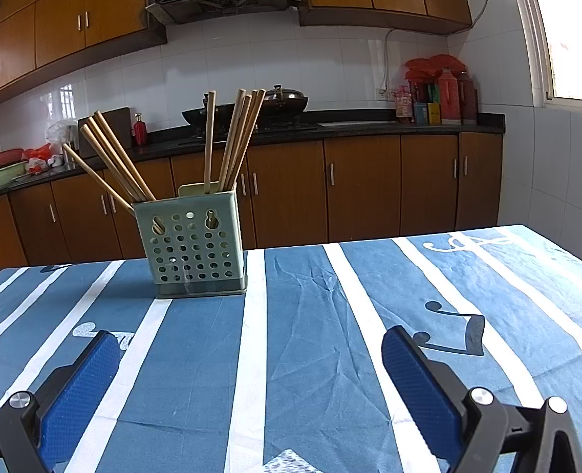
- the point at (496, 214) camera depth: 1.71 m.
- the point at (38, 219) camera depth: 1.43 m.
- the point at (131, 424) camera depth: 0.21 m.
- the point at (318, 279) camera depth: 0.44 m.
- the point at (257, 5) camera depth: 1.57 m.
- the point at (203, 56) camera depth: 1.74 m.
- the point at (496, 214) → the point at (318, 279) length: 1.82 m.
